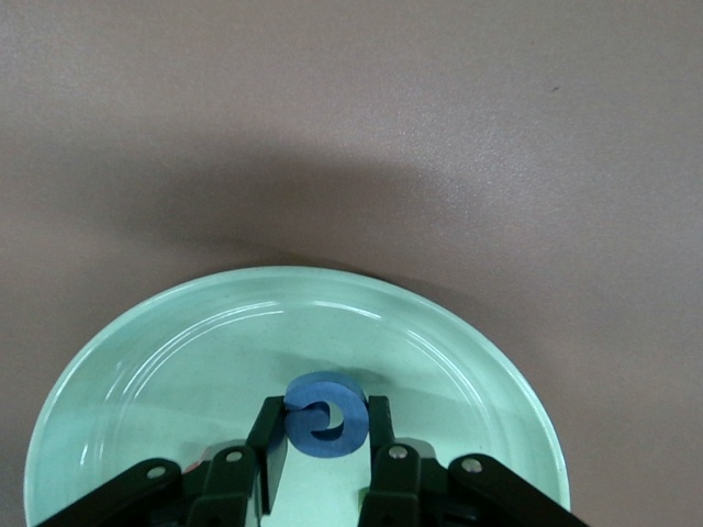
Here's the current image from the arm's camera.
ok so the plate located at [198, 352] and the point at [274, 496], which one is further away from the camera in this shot the plate located at [198, 352]
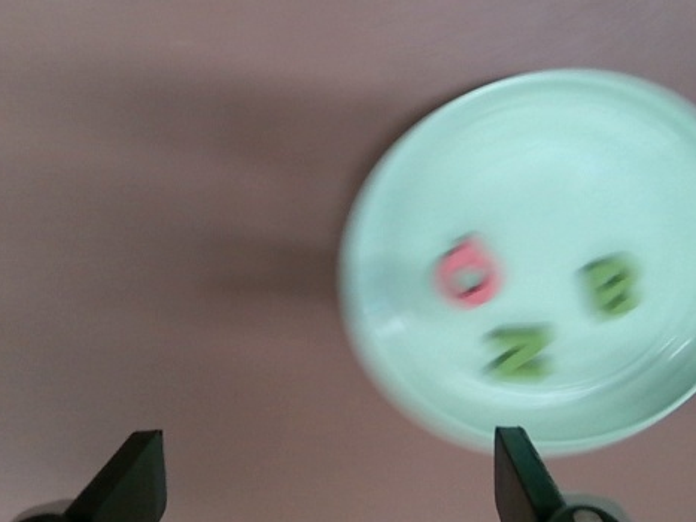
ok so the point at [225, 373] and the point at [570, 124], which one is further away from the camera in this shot the point at [225, 373]
